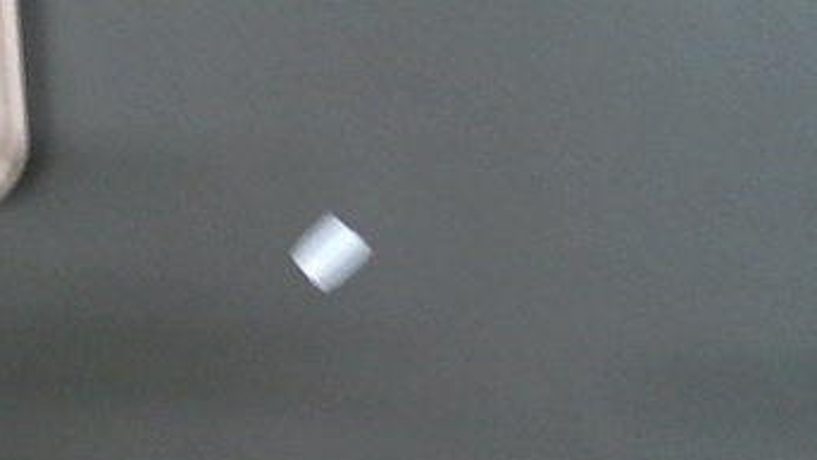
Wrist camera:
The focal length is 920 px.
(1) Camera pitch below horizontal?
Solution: about 75 deg
